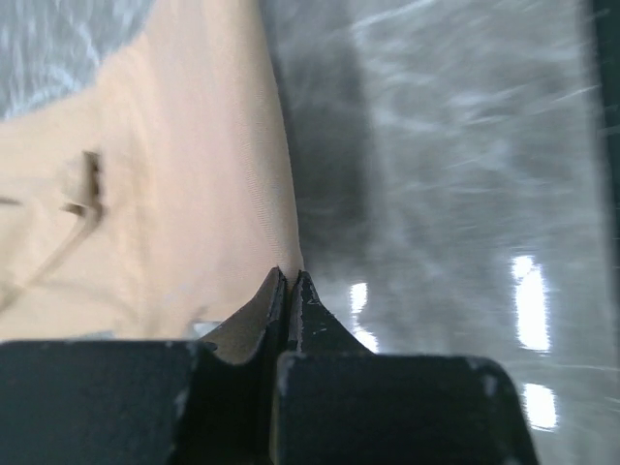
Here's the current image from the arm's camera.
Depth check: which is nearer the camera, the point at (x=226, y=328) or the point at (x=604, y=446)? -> The point at (x=226, y=328).
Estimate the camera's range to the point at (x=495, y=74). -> Approximately 22.1cm.
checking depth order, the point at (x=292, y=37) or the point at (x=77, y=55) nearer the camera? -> The point at (x=292, y=37).
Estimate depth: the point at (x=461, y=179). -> Approximately 22.6cm.
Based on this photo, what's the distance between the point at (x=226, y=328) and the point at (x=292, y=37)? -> Approximately 23.4cm.
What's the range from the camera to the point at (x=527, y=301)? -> Approximately 21.5cm.
